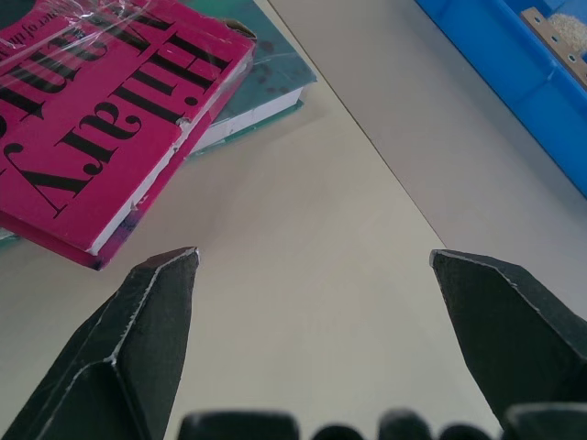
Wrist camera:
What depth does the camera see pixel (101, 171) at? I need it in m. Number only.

0.155

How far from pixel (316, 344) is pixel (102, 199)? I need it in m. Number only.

0.137

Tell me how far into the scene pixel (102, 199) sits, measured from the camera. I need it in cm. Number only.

15.0

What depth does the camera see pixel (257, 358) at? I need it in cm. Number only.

19.6

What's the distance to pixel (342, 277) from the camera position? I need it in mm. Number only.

231

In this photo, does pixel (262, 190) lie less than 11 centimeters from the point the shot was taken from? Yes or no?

No

